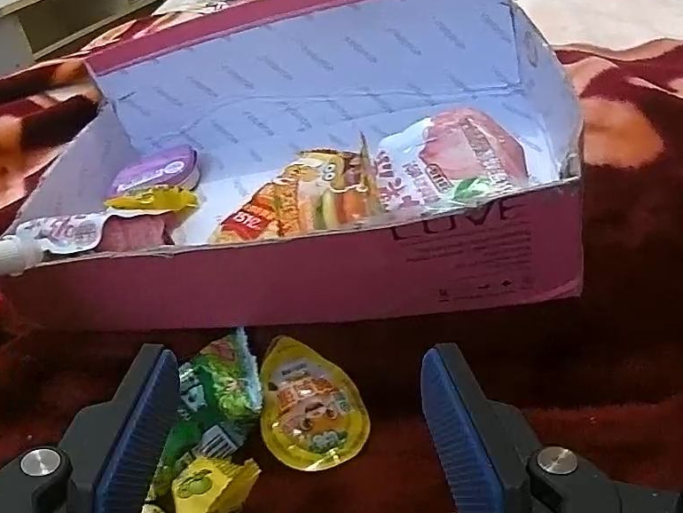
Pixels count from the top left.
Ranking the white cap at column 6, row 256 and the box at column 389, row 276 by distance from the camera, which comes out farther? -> The white cap, it's more distant.
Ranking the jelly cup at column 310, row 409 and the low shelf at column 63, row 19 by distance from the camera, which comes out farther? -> The low shelf, it's more distant.
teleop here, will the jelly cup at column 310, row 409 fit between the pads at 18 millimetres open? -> No
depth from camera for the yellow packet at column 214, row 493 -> 15.4 centimetres, roughly.
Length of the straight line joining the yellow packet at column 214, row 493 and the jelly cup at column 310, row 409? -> ~4.4 centimetres
